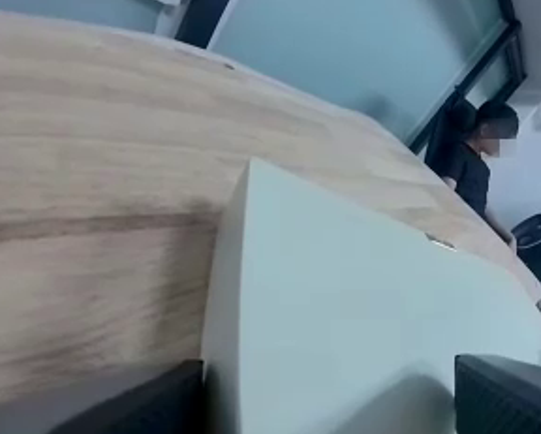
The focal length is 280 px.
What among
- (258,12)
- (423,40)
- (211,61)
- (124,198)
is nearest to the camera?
(124,198)

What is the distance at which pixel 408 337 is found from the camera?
0.094m

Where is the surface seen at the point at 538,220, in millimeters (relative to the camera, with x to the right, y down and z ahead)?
(2342, 19, 1808)

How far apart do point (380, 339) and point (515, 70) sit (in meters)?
2.856

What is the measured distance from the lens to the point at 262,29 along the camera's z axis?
0.889 meters

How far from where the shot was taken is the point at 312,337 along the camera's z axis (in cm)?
8.6

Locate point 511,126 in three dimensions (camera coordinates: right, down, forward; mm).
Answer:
(1149, -464, 1030)

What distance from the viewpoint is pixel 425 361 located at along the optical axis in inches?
3.48

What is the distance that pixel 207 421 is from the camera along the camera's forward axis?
0.258ft

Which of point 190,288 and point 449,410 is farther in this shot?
point 190,288

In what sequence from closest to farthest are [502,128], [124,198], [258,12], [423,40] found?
1. [124,198]
2. [258,12]
3. [502,128]
4. [423,40]

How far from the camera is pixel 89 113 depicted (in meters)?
0.220

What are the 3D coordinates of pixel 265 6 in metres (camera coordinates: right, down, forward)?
(-0.044, -0.690, 0.827)

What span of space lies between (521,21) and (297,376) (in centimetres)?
235.6

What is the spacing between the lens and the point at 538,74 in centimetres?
157.6

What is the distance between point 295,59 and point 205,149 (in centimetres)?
96.4

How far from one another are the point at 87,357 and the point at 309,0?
1130 mm

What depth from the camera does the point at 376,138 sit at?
2.312ft

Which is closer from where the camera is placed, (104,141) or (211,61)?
(104,141)

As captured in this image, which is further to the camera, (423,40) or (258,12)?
(423,40)

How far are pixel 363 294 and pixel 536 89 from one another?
3135 millimetres

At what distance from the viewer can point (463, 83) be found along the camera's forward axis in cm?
154.4
